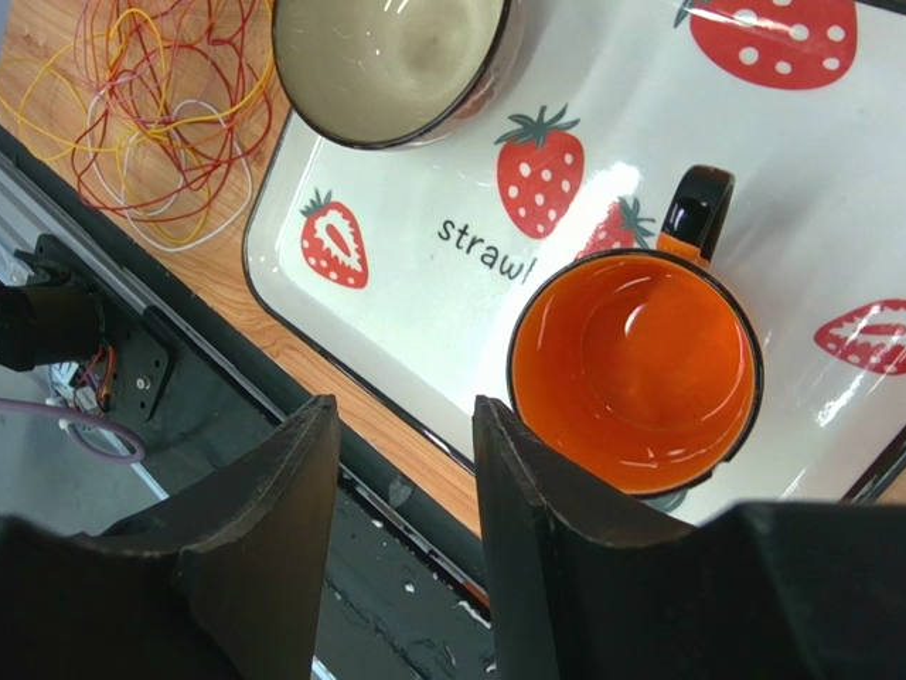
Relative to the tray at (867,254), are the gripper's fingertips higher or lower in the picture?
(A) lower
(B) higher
A
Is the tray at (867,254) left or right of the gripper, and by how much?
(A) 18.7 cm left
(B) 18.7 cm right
B
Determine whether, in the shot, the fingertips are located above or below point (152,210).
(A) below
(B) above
A
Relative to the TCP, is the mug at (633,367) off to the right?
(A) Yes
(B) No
A
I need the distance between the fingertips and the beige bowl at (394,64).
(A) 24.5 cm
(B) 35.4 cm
A
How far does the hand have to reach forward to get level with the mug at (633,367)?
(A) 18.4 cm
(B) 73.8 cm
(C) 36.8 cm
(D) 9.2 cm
D
